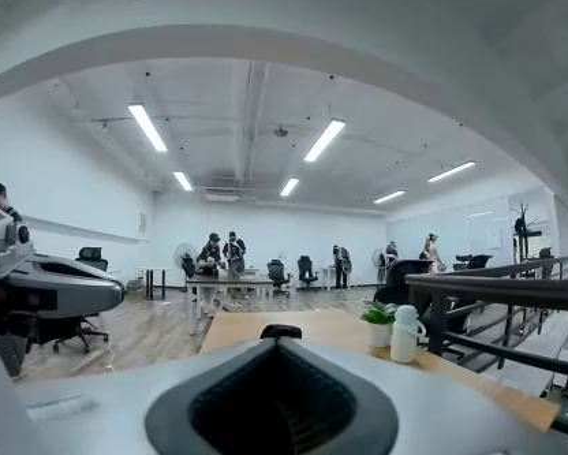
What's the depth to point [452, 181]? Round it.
Approx. 4.8 meters.
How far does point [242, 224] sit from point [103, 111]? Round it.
Approx. 4.3 meters.
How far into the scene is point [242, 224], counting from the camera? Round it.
Approx. 5.9 meters.
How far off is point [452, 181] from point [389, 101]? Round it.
Approx. 3.5 meters.
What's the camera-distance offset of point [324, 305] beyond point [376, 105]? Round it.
Approx. 1.4 meters.
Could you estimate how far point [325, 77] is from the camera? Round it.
Approx. 2.6 meters.
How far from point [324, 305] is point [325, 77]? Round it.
Approx. 4.4 meters.
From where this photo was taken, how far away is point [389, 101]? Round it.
Approx. 3.0 meters.
